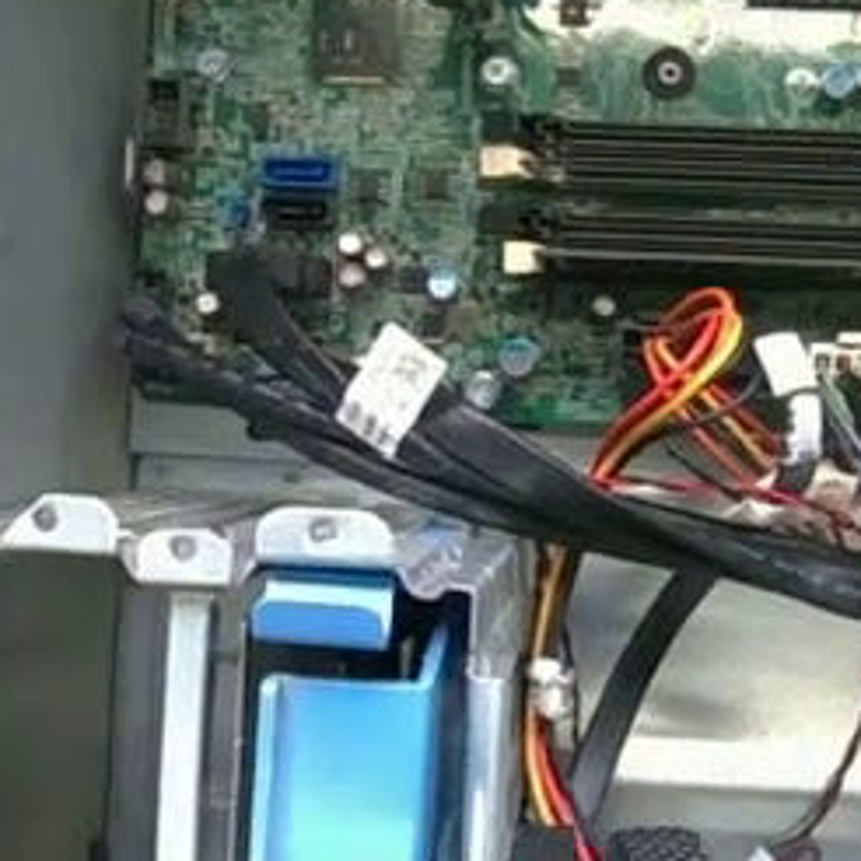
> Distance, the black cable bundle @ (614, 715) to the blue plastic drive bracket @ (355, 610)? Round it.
12 cm
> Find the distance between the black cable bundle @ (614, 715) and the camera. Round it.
28 cm
